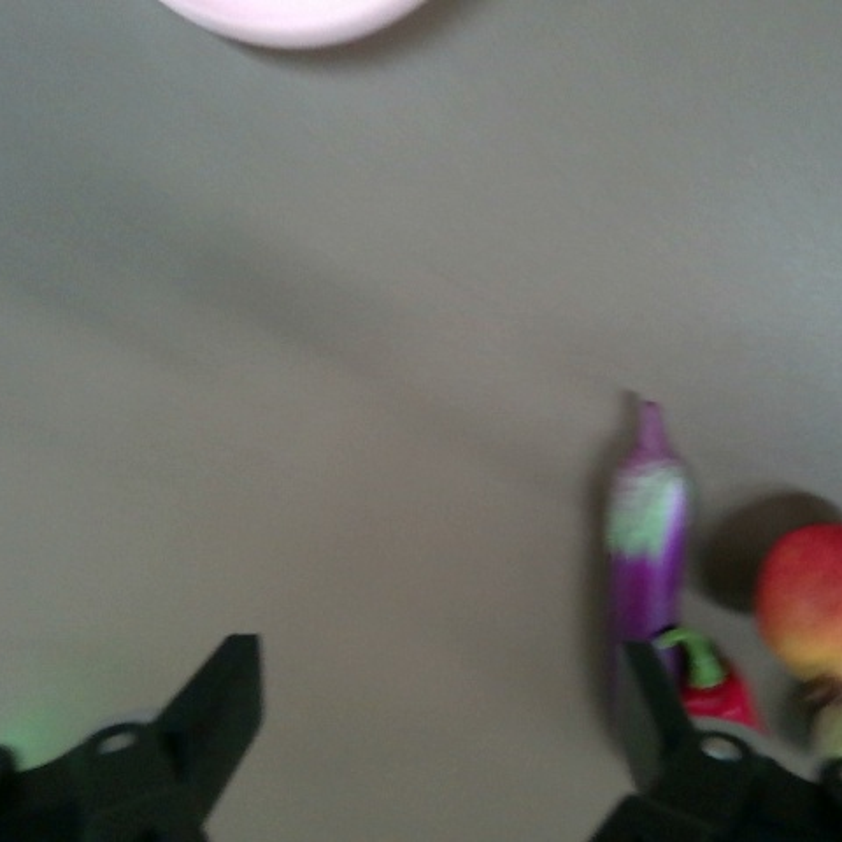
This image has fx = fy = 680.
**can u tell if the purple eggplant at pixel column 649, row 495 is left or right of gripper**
right

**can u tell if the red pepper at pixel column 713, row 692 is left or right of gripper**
right

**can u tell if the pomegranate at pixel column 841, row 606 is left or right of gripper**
right

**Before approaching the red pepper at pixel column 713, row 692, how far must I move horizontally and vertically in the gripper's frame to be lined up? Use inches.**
5.3 right / 3.8 down

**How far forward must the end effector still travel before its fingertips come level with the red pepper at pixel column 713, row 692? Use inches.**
7.6

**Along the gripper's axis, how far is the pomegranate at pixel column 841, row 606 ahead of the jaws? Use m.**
0.140

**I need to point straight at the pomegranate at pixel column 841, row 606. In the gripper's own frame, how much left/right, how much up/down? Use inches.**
6.8 right / 1.2 down

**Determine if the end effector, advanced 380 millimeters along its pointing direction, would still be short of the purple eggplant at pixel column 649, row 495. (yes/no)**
no

